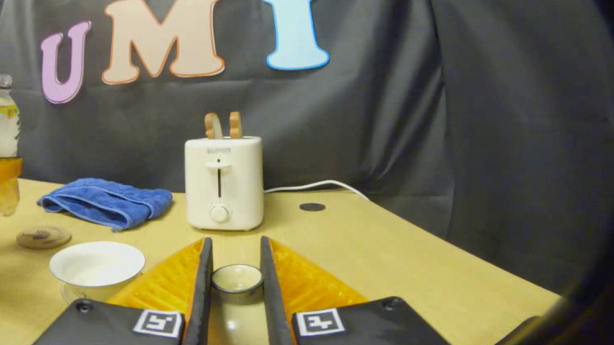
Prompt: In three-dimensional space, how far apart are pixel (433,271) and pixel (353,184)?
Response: 52.2 centimetres

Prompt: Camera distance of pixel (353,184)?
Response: 82.1 centimetres

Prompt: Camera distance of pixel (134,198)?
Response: 47.5 centimetres

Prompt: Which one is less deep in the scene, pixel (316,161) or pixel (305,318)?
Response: Pixel (305,318)

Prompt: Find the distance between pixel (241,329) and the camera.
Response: 10.3 centimetres

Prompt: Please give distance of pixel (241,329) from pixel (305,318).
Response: 5.0 centimetres

